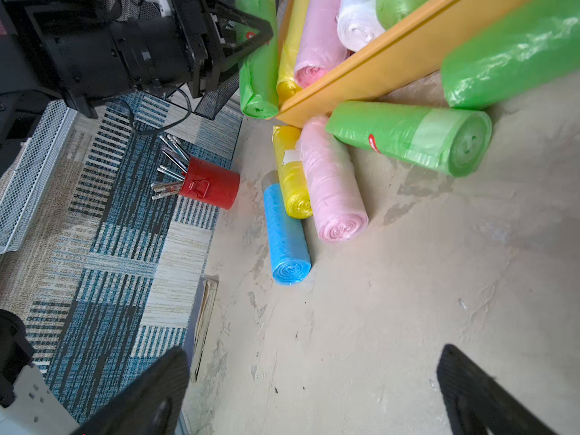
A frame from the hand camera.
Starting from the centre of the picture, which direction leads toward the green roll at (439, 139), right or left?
right
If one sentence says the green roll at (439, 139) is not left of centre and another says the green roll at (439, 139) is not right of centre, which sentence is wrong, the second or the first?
the second
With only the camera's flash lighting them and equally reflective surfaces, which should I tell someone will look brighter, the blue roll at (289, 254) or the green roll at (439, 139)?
the green roll
